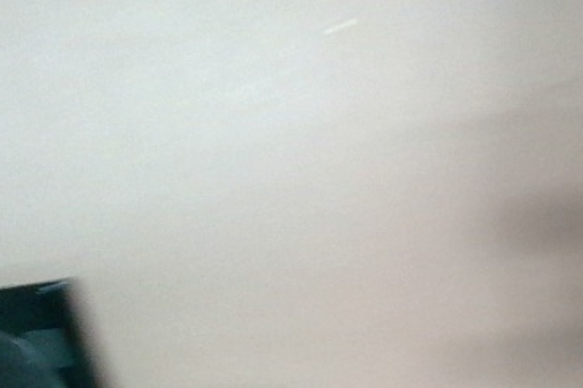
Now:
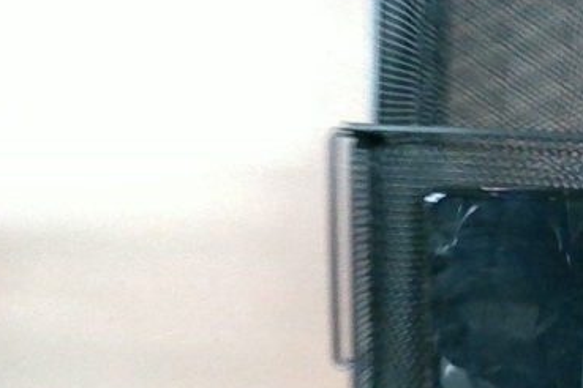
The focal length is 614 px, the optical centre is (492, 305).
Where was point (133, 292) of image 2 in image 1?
[339, 263]
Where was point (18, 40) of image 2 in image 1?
[214, 29]
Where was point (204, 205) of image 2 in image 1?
[406, 166]
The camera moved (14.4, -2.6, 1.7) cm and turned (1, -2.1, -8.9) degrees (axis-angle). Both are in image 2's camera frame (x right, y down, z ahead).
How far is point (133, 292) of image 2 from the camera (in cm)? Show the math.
In image 1: (339, 263)
Lens distortion: small
Corrected for the turn = (339, 263) rotated by (-1, 2.1, 8.9) degrees = (370, 253)
Disparity in x = 370 - 133 = 237 px
Pixels from centre = 370 - 492 = -122 px
Depth = (focal length * move right - pixels from centre * move ahead) / disparity = (614 * 14.4 - (-122) * 1.7) / 237 = (8841.6 - (-207.4)) / 237 = 9049 / 237 = 38.2 cm
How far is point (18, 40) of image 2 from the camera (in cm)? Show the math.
In image 1: (214, 29)
Lens distortion: too large to triangulate
Estimated depth: about 33.9 cm
